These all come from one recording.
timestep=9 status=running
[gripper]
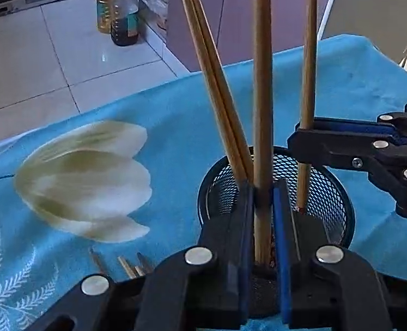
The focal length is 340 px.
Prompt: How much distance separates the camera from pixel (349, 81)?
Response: 42.5 cm

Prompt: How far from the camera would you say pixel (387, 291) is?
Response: 6.9 cm

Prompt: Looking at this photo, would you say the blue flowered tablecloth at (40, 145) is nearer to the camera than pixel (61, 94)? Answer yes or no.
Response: yes

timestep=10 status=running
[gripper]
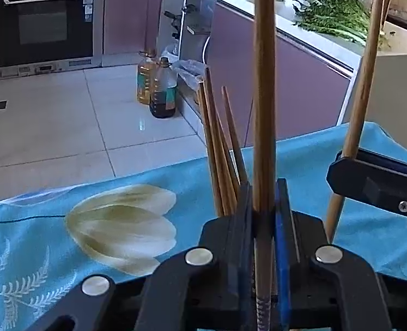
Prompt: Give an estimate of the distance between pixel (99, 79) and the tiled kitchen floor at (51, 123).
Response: 61.5 cm

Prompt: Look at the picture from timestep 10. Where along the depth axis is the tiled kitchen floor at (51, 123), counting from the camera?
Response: 177.0 cm

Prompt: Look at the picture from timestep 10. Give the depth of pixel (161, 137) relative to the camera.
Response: 179.7 cm

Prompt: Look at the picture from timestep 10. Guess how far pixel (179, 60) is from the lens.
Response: 182.1 cm

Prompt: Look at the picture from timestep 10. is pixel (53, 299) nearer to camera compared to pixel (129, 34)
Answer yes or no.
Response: yes

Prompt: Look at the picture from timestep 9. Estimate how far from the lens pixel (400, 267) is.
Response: 25.2 cm

